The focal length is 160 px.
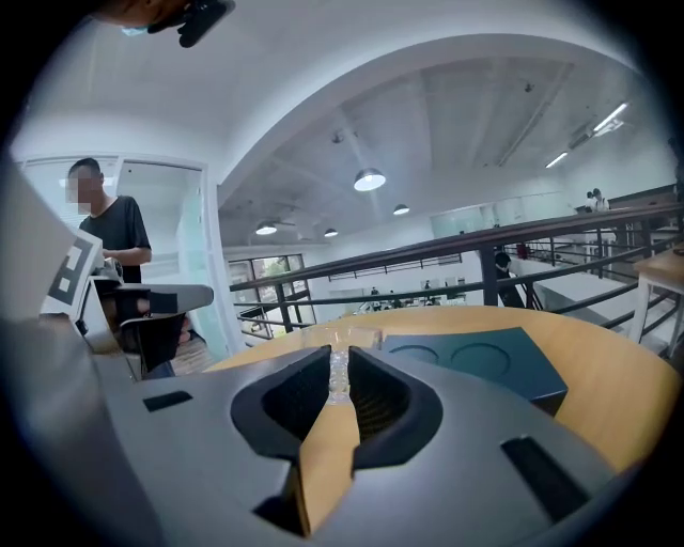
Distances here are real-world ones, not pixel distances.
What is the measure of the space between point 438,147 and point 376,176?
272.1 cm

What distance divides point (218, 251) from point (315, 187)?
366.8 cm

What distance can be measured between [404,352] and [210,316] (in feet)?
6.853

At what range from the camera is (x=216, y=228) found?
1.392m

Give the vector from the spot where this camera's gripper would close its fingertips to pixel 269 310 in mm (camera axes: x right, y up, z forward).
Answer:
(-2517, -1353, 5216)

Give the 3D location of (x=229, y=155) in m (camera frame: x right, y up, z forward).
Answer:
(-1.234, 1.264, 1.336)

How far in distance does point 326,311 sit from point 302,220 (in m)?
4.390

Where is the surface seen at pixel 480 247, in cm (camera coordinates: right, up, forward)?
(57.3, 9.6, 54.5)

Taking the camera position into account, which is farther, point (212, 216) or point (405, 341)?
point (212, 216)

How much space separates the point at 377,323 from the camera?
21.12 inches

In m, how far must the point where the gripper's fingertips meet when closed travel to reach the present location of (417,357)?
0.165

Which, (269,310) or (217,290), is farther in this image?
(269,310)

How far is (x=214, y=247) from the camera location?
53.63 inches

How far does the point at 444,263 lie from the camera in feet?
17.472

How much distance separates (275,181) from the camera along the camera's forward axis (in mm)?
3485

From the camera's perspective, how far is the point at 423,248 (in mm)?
665

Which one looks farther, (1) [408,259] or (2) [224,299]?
(2) [224,299]

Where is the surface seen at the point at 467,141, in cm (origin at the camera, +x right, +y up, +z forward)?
(313.2, 321.4, 275.4)

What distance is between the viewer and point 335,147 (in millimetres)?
2886

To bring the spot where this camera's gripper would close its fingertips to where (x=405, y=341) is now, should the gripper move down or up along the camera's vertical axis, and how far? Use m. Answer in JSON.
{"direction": "down", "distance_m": 0.067}

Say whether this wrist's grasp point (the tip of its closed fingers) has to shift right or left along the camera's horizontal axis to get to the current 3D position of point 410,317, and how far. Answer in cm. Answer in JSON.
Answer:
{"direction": "right", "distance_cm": 24.3}

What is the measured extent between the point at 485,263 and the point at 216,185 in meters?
2.343

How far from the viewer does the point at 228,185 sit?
148.8 centimetres

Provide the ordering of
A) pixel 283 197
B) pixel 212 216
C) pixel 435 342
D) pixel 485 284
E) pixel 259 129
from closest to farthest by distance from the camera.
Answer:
pixel 435 342 < pixel 485 284 < pixel 259 129 < pixel 212 216 < pixel 283 197

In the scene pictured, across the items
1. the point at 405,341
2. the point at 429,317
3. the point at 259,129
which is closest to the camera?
the point at 405,341

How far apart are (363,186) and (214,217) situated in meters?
2.097

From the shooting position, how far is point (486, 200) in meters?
3.929
